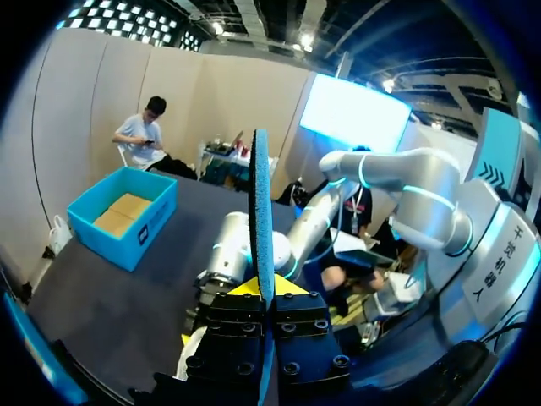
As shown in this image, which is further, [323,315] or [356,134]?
[356,134]

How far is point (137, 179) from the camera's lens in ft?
2.06

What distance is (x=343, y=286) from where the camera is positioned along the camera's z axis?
4.566 ft

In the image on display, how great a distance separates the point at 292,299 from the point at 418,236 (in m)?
0.29

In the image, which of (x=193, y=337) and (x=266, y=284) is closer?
(x=266, y=284)

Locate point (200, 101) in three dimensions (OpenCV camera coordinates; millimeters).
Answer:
(-926, -1436, 1990)

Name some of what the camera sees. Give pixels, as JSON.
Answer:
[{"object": "insole", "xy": [261, 212]}]

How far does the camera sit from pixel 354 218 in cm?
128.5

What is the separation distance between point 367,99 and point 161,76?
93.41 inches

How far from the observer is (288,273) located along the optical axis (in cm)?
44.6

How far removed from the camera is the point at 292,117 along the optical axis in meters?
1.95

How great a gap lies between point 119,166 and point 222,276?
94.04 inches

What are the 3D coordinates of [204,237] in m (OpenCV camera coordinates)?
(-0.243, 0.114, 0.641)

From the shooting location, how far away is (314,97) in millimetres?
1609

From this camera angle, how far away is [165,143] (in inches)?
82.05

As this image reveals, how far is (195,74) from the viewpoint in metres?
1.79

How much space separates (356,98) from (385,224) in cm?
172.4

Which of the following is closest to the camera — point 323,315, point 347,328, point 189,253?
point 323,315
